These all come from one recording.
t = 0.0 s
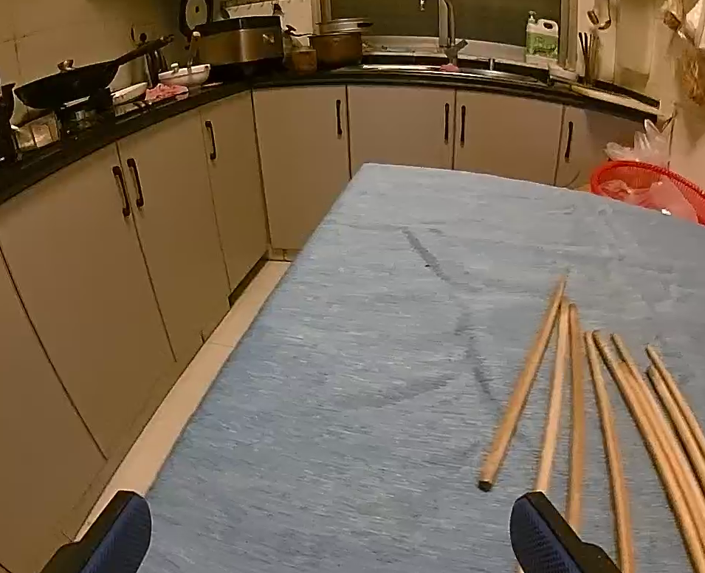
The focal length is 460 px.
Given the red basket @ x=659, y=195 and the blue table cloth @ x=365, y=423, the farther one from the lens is the red basket.
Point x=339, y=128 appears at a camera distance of one thousand five hundred fifty-one millimetres.
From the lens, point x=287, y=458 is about two hundred seven millimetres away.
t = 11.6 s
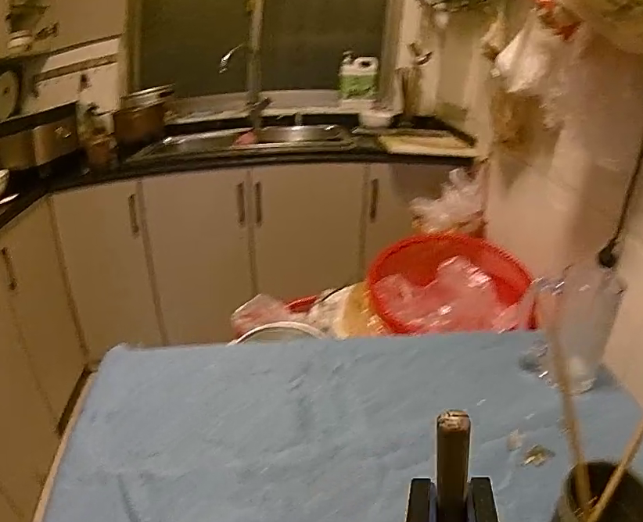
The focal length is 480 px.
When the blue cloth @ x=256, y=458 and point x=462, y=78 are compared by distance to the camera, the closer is the blue cloth @ x=256, y=458.
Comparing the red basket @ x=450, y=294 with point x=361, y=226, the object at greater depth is point x=361, y=226.
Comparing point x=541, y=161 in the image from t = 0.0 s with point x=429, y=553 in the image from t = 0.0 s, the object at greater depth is point x=541, y=161 in the image from t = 0.0 s.
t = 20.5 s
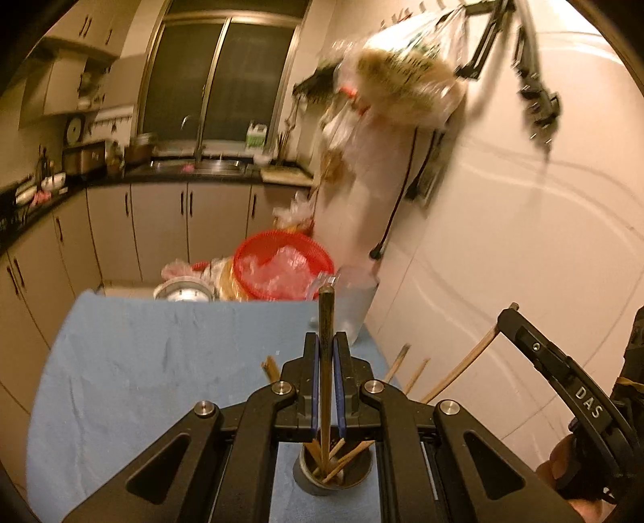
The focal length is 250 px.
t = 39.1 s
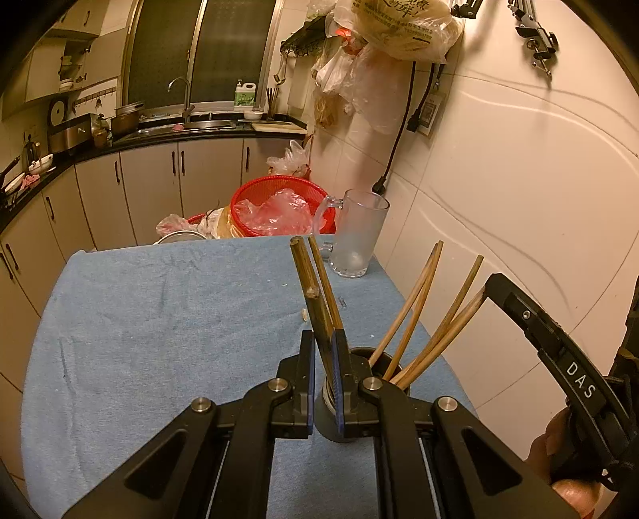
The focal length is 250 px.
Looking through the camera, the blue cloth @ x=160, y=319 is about three hundred four millimetres away.
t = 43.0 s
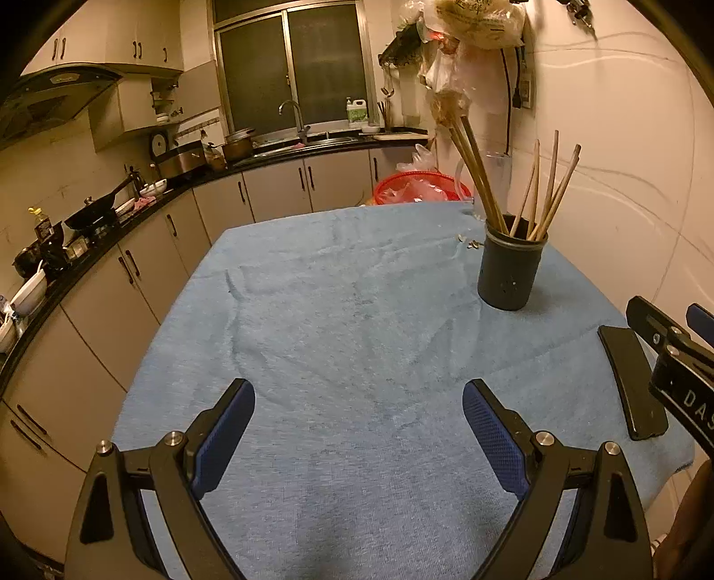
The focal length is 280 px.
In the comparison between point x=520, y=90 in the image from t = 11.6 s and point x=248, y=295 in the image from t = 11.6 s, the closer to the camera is point x=520, y=90 in the image from t = 11.6 s.
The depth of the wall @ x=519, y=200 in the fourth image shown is two hundred eighty-two millimetres.
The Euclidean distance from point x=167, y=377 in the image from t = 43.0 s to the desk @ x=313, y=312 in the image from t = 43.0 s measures two hundred five millimetres.
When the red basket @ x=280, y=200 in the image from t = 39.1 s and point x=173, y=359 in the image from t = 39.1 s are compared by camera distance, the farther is the red basket @ x=280, y=200 in the image from t = 39.1 s.
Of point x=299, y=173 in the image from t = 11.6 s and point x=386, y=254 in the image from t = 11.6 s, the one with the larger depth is point x=299, y=173 in the image from t = 11.6 s.
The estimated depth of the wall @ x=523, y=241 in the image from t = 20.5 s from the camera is two hundred ninety-three millimetres.
